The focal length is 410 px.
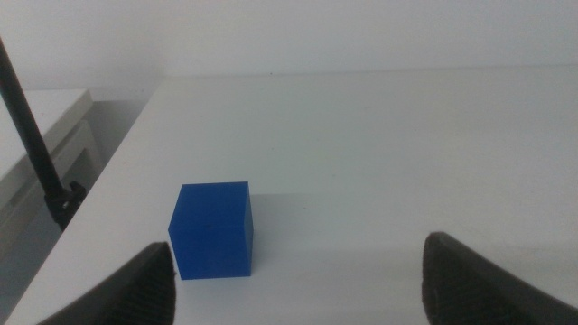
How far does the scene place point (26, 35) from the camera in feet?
1.901

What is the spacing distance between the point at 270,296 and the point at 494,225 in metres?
0.189

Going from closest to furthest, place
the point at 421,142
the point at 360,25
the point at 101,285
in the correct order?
the point at 101,285 → the point at 421,142 → the point at 360,25

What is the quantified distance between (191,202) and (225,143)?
0.574 ft

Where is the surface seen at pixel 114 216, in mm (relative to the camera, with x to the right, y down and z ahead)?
(-153, 48, 361)

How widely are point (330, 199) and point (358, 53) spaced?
0.308m

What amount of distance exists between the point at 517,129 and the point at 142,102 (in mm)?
516

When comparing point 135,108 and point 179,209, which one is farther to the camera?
point 135,108

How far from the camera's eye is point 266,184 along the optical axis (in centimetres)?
38.9

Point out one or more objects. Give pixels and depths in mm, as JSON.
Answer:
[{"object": "blue cube", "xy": [210, 229], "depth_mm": 268}]

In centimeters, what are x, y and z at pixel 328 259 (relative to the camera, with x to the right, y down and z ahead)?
(3.0, 7.4, 30.9)

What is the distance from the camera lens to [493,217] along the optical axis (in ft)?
1.110

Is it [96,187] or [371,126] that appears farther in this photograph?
[371,126]

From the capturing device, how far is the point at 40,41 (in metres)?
0.584

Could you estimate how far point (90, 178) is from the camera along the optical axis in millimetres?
623

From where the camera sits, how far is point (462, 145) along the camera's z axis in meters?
0.430

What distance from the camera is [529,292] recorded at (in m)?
0.082

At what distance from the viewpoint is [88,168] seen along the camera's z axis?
616 mm
